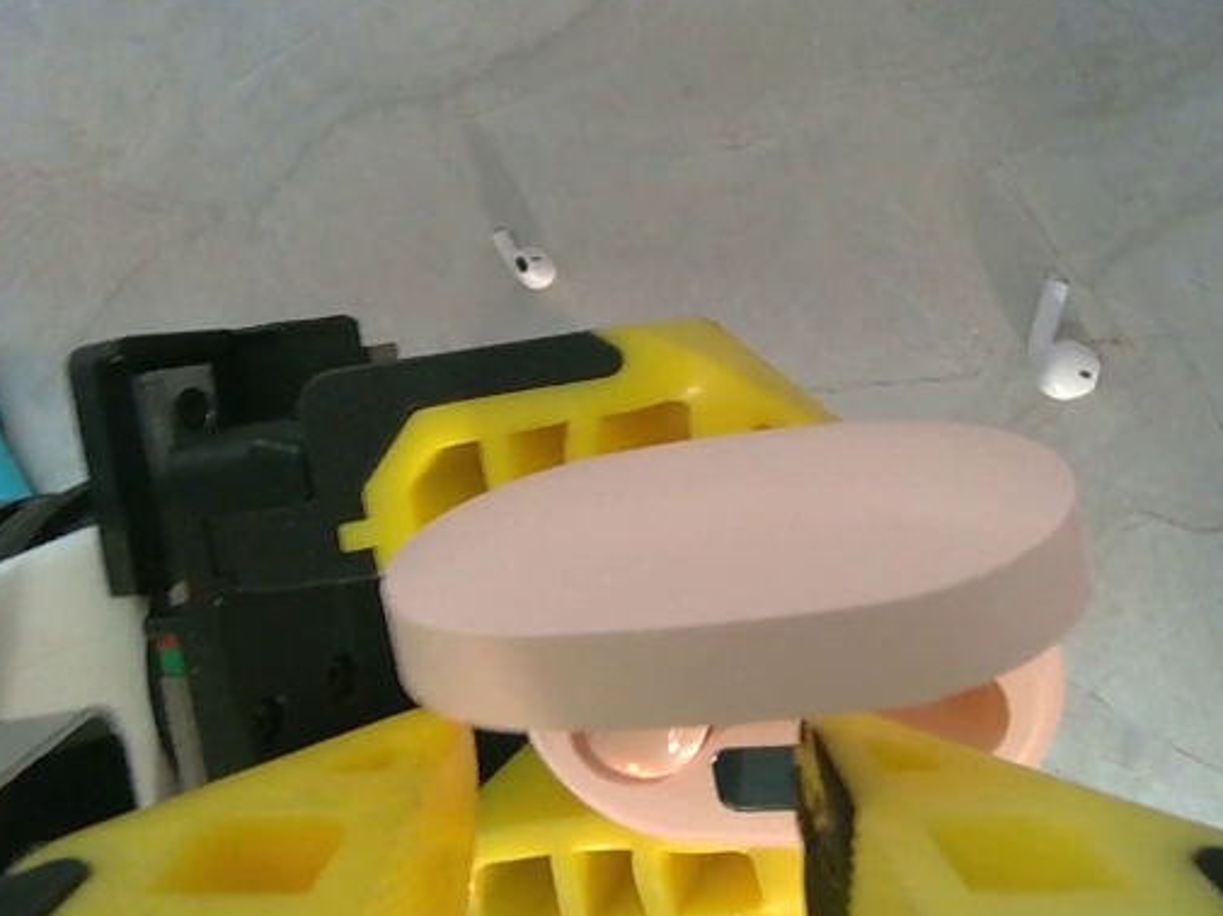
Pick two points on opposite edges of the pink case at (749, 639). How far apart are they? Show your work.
Actual size ≈ 5.1 cm
Edges: (417, 698), (1089, 579)
Apparent size = sqrt((1089 - 417)^2 + (698 - 579)^2) = 682 px
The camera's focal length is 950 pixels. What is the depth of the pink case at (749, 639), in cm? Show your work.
Distance = focal length * actual size / apparent size = 950 * 5.1 / 682 = 7.1 cm
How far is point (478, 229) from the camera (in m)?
0.362
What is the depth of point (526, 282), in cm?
33.7
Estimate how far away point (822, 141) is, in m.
0.291
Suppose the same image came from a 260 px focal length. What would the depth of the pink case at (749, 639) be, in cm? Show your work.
Distance = focal length * actual size / apparent size = 260 * 5.1 / 682 = 1.9 cm
